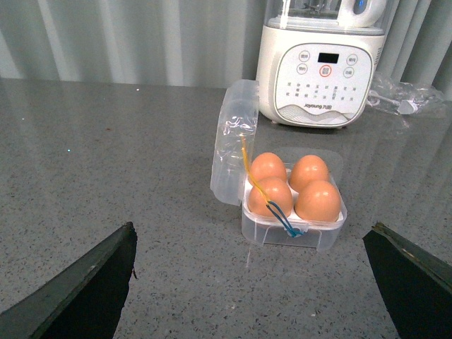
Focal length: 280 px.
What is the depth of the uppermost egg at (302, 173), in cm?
28.7
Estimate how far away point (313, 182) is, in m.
0.27
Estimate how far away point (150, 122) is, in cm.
52.6
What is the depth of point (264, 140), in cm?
48.2
